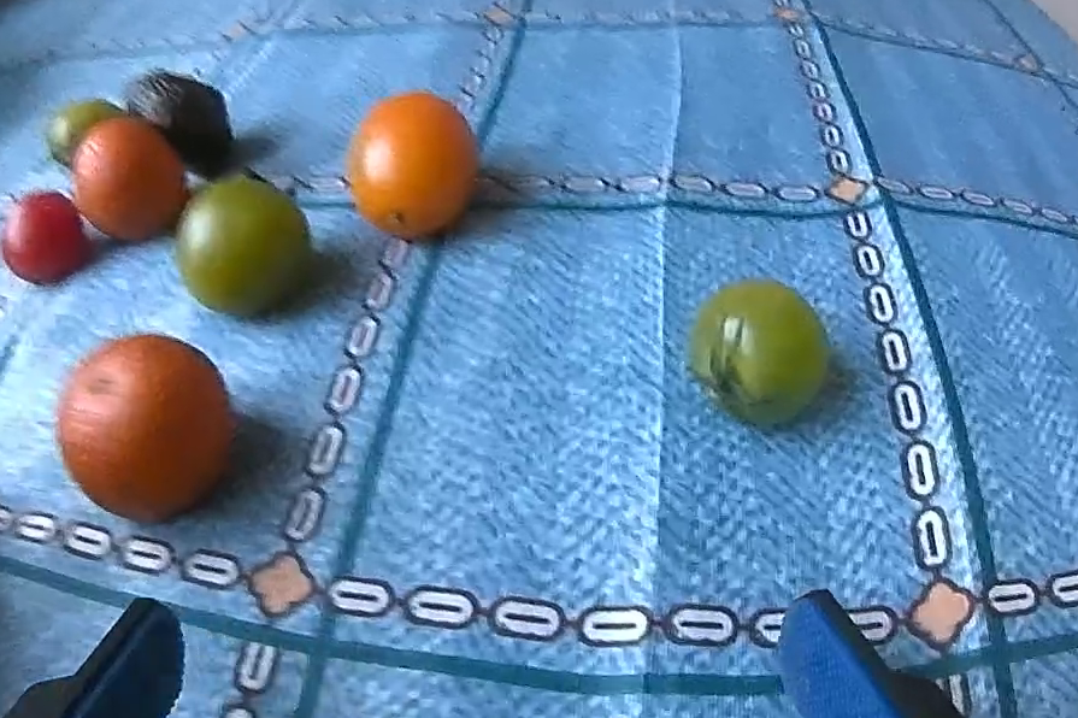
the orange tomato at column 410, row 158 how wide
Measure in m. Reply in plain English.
About 0.034 meters across.
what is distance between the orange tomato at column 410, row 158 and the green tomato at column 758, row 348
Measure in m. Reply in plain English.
Best guess: 0.099 meters.
